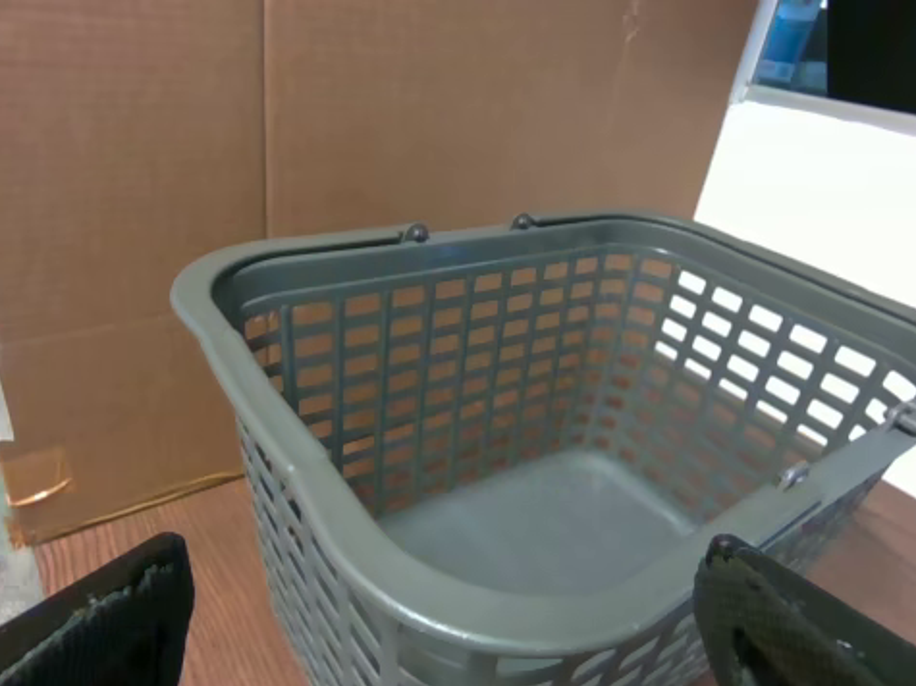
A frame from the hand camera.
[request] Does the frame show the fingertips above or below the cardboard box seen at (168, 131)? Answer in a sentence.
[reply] The fingertips appear below the cardboard box seen at (168, 131) in the frame.
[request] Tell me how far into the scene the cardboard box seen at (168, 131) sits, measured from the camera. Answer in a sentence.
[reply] The cardboard box seen at (168, 131) lies at roughly 0.417 metres from the camera.
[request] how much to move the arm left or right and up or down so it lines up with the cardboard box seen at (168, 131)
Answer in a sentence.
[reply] Getting the TCP in line with the cardboard box seen at (168, 131) takes 0.182 metres left and 0.019 metres up.
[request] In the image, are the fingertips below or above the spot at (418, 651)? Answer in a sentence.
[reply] The fingertips appear above the spot at (418, 651) in the image.
